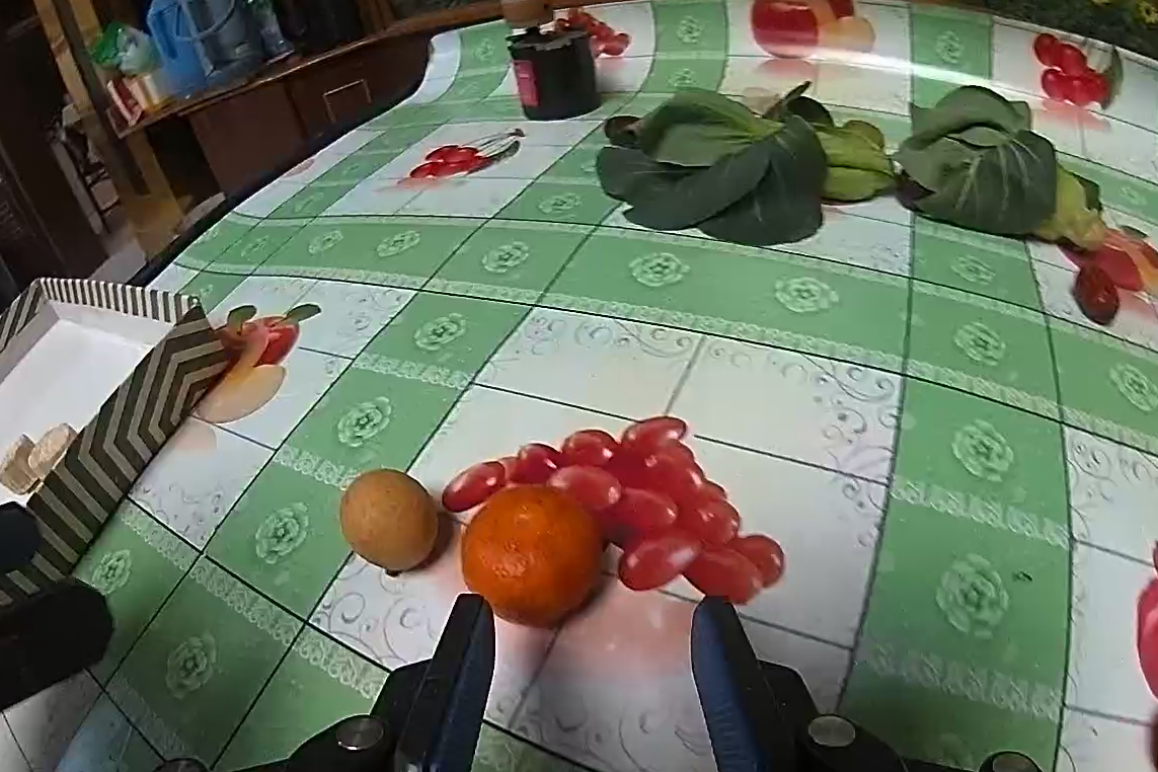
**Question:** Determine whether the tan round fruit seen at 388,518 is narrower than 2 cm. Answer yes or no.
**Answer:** No

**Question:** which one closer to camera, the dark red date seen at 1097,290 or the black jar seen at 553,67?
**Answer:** The dark red date

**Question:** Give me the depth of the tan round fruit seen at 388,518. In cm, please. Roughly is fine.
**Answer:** 15 cm

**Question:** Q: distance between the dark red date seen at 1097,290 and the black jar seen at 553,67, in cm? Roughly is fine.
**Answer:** 34 cm

